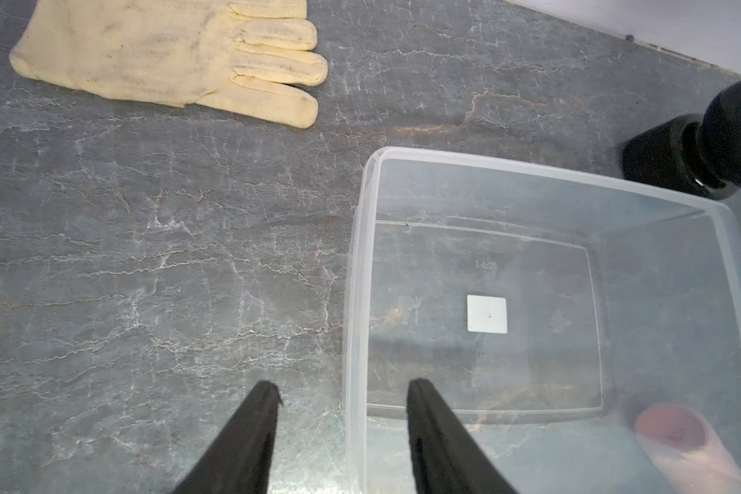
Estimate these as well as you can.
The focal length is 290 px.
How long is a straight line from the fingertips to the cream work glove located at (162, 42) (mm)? 302mm
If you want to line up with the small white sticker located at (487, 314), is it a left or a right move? right
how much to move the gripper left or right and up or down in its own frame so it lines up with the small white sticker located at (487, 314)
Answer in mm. right 141mm, down 99mm
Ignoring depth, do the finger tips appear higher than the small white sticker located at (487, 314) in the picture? no
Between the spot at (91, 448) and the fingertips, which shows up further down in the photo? the spot at (91, 448)
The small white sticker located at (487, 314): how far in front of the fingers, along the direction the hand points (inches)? 5.8in
